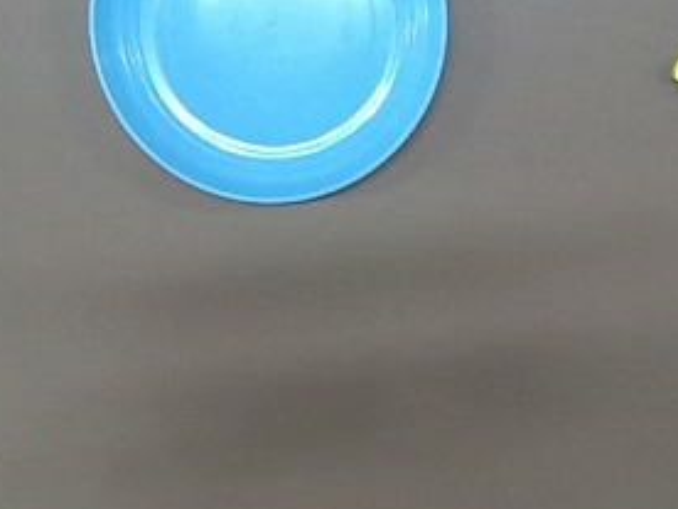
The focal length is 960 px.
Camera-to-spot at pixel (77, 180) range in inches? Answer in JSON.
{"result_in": 22.2}

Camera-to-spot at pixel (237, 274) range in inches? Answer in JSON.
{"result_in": 22.6}

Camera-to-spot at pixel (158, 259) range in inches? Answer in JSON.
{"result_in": 22.5}

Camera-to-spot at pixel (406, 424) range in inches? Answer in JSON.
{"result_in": 23.3}

